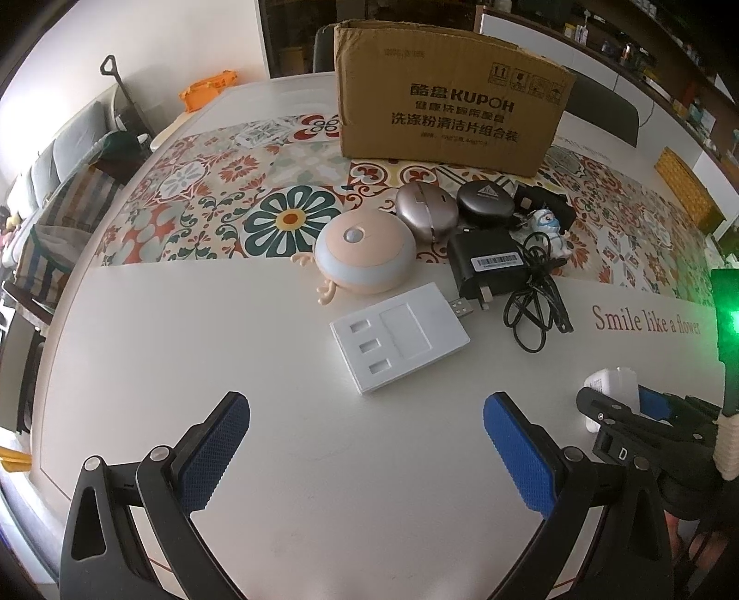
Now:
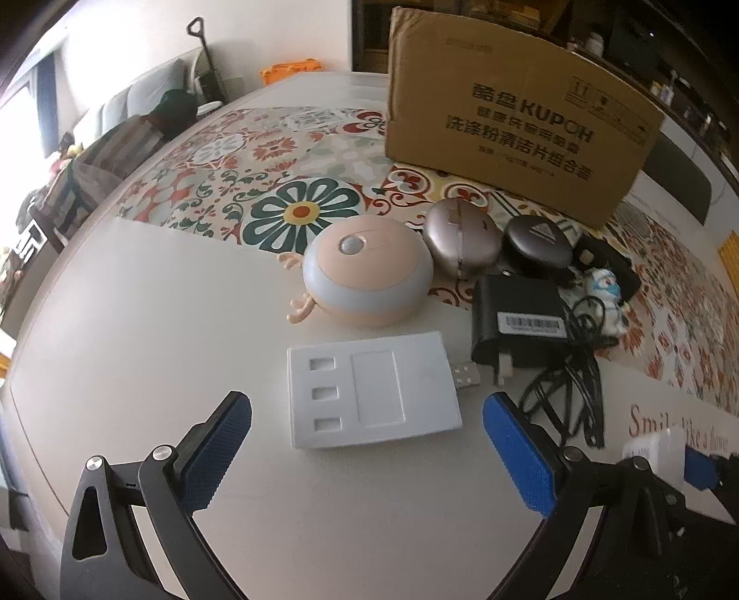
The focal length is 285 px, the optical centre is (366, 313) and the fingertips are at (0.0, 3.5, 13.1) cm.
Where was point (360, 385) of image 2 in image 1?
[393, 332]
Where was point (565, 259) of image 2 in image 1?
[509, 209]
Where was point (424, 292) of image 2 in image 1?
[413, 258]
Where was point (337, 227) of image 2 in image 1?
[333, 224]
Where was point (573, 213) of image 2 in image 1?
[508, 169]
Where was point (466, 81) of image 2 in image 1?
[404, 83]
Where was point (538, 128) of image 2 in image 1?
[468, 109]
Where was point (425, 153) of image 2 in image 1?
[378, 147]
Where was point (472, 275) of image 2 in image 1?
[442, 237]
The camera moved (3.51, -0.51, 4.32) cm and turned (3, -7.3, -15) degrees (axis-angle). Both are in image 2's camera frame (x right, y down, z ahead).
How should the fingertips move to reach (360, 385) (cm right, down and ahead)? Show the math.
In image 1: (393, 332)
Lens distortion: small
Corrected for the turn = (393, 332) rotated by (-3, 7.3, 15) degrees = (422, 359)
Shift in x = 422 − 360 = 62 px
Pixels from centre = 422 − 366 = 56 px
Depth = (focal length × move right − pixels from centre × move ahead) / shift = (285 × 3.51 − 56 × 4.32) / 62 = (1000.35 − 241.92) / 62 = 758.43 / 62 = 12.2 cm
Right of the camera = (x − centre x) × depth / focal length = (360 − 366) × 12.2 / 285 = -0.3 cm
Down from the camera = (y − centre y) × depth / focal length = (385 − 313) × 12.2 / 285 = 3.1 cm
Offset = (right, down, depth) − fingertips = (-0.3, 3.1, 12.2) − (0.0, 3.5, 13.1) = (-0.3, -0.4, -0.9) cm
If I closed now, would that point be between the fingertips? yes
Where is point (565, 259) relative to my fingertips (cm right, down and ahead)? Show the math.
In image 1: (509, 209)
Lens distortion: too large to triangulate
Depth ≈ 15.2 cm
Right of the camera ≈ 13.1 cm
Down from the camera ≈ -3.6 cm
Offset = (right, down, depth) − fingertips = (13.1, -3.6, 15.2) − (0.0, 3.5, 13.1) = (13.1, -7.1, 2.1) cm
If I closed now, would that point be between the fingertips? no
